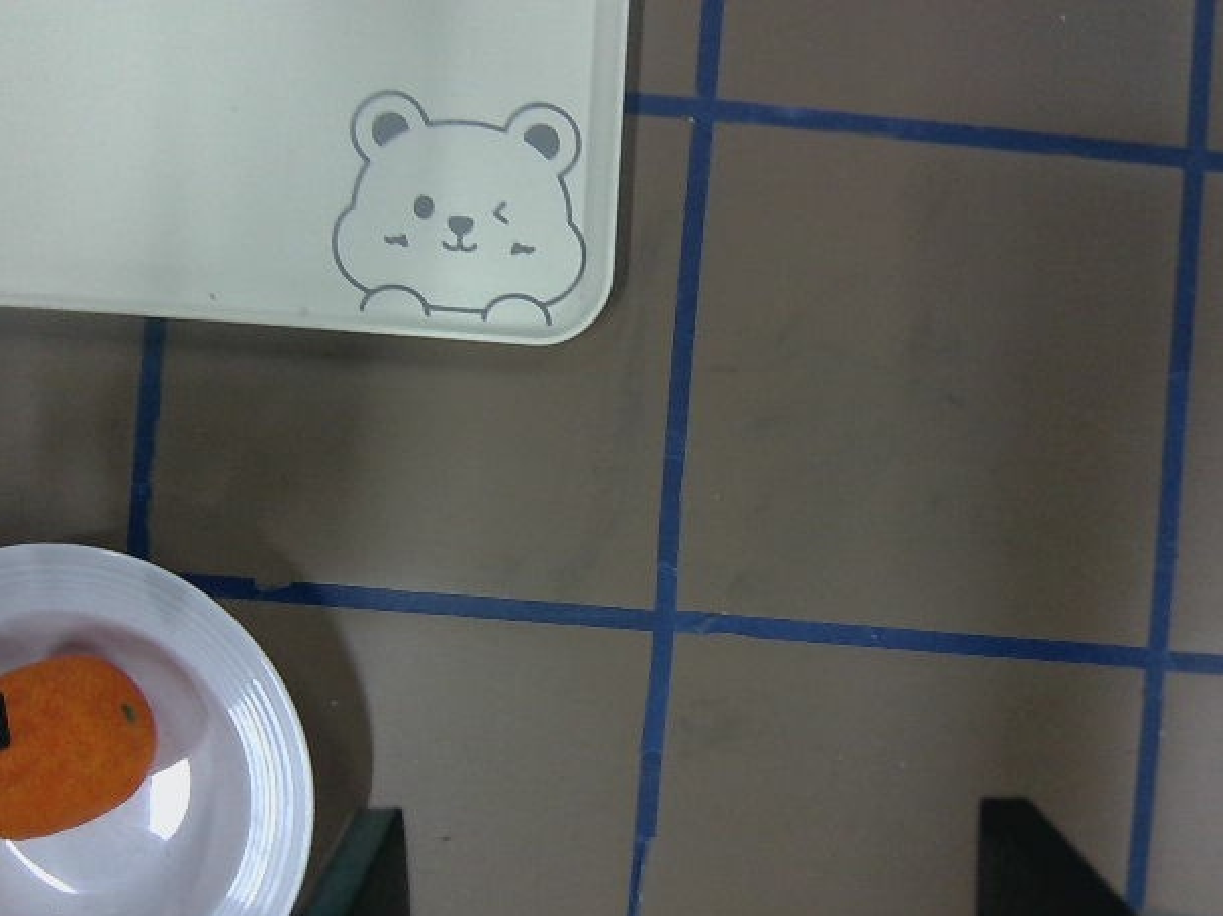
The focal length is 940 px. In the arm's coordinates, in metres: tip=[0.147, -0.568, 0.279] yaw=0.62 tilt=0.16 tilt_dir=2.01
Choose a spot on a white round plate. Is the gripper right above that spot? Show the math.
White round plate: at (193, 868)
Where the gripper would land: (627, 639)
Error right in the image ≈ -0.199 m
Error up in the image ≈ -0.099 m
Image right, in the arm's axes = (cos(yaw), sin(yaw)) = (cos(0.62), sin(0.62)) = (0.814, 0.581)
Image up, in the arm's axes = (-sin(yaw), cos(yaw)) = (-0.581, 0.814)
Move = error right · image right + error up · image up = -0.199 · (0.814, 0.581) + (-0.099) · (-0.581, 0.814) = (-0.104, -0.196) m
Goal = tip + move = (0.147, -0.568) + (-0.104, -0.196) = (0.043, -0.764) m
Distance to move = √((-0.104)² + (-0.196)²) = 0.222 m
Lined up (within 0.02 m)? 0.222 ≥ 0.02, so no
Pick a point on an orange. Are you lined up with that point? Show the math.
Orange: at (79, 753)
Where the gripper would land: (627, 639)
Error right in the image ≈ -0.219 m
Error up in the image ≈ -0.033 m
Image right, in the arm's axes = (cos(yaw), sin(yaw)) = (cos(0.62), sin(0.62)) = (0.814, 0.581)
Image up, in the arm's axes = (-sin(yaw), cos(yaw)) = (-0.581, 0.814)
Move = error right · image right + error up · image up = -0.219 · (0.814, 0.581) + (-0.033) · (-0.581, 0.814) = (-0.159, -0.154) m
Goal = tip + move = (0.147, -0.568) + (-0.159, -0.154) = (-0.012, -0.722) m
Distance to move = √((-0.159)² + (-0.154)²) = 0.221 m
Lined up (within 0.02 m)? 0.221 ≥ 0.02, so no
